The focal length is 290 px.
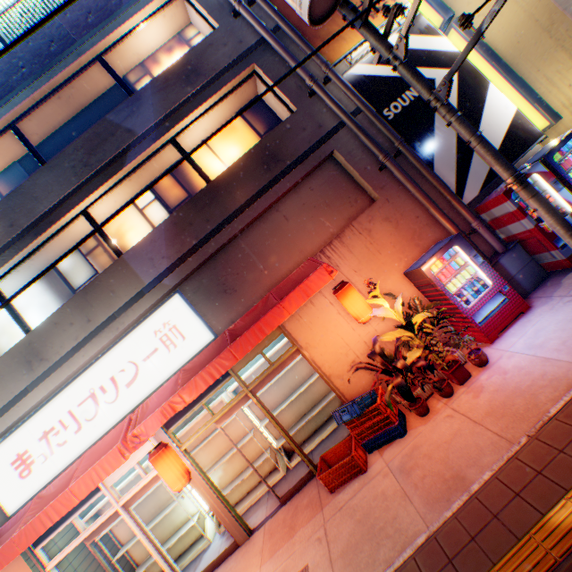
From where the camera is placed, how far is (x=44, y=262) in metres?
7.54

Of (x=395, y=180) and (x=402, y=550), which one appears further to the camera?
(x=395, y=180)

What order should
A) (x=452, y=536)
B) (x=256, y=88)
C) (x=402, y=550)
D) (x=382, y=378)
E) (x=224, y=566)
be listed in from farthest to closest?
1. (x=256, y=88)
2. (x=224, y=566)
3. (x=382, y=378)
4. (x=402, y=550)
5. (x=452, y=536)

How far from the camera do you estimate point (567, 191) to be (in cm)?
595

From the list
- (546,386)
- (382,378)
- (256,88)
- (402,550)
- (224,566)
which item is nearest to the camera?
(402,550)

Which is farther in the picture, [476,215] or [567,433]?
[476,215]

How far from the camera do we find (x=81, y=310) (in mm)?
6652

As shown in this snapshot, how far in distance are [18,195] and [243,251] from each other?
5.58 m

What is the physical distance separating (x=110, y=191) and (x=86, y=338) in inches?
141

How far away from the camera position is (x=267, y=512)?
6.63m

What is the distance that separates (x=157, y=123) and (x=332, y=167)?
445 cm

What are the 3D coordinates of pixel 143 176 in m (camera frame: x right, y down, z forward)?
(-3.78, -2.91, 7.59)

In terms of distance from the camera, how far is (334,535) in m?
4.58

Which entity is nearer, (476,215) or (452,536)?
(452,536)

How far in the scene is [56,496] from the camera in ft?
18.8

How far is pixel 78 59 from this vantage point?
7215mm

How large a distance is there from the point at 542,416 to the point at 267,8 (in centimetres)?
979

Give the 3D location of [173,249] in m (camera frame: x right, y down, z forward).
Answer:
(-2.66, -0.86, 6.77)

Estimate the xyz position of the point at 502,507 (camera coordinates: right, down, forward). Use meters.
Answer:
(2.39, 2.44, 3.16)

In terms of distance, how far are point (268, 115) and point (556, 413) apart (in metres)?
8.81

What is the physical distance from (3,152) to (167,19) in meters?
5.73

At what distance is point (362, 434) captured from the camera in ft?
18.5

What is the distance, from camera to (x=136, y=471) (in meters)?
7.75
